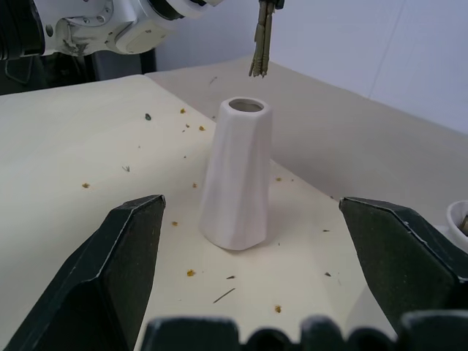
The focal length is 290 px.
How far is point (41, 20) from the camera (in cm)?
21.0
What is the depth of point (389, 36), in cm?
61.1
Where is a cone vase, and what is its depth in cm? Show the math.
Pixel: (238, 182)
Opposite edges: (231, 249), (244, 97)
Apparent size = √((244 - 231)² + (249 - 97)²) = 153 px
Real size ≈ 14.8 cm
Distance = focal length · real size / apparent size = 290 · 14.8 / 153 = 28.1 cm
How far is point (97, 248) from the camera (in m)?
0.064
